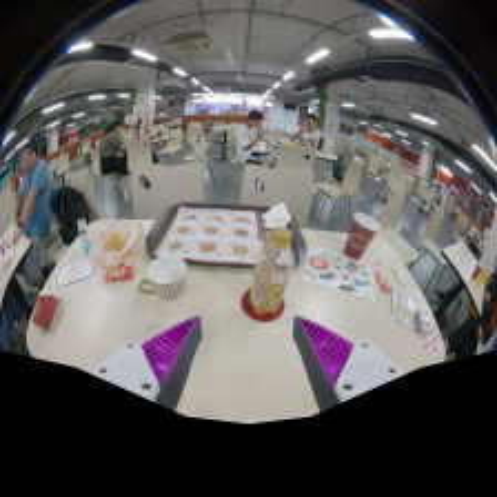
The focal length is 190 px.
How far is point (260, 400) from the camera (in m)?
0.23
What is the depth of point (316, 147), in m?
2.27
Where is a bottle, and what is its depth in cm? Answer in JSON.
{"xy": [276, 265], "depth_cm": 27.0}
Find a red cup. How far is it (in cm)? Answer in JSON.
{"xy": [362, 229], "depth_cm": 46.6}
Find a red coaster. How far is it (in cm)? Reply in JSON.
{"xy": [245, 300], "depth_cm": 38.7}
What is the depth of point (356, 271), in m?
0.49
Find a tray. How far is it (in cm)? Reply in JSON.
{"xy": [156, 236], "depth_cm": 49.1}
